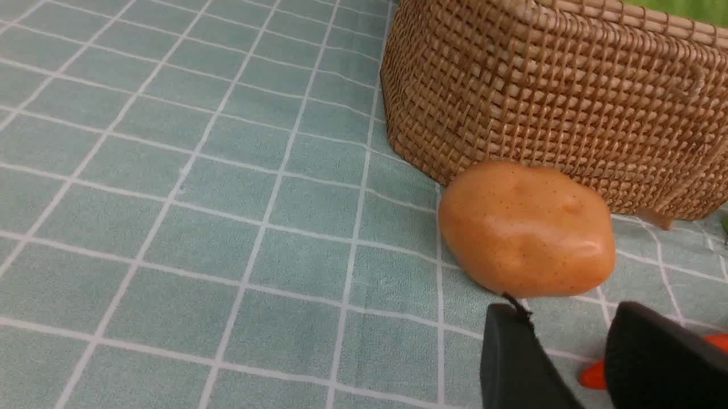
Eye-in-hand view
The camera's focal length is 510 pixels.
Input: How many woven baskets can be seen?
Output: One basket.
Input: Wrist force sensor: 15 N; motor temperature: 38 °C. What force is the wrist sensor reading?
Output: The wrist force sensor reads 15 N.
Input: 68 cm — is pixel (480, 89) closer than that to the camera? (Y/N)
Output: Y
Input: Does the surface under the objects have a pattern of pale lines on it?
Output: Yes, a pale grid.
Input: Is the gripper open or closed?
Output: At least partly open.
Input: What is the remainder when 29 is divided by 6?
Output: The remainder is 5, because 6 times 4 is 24.
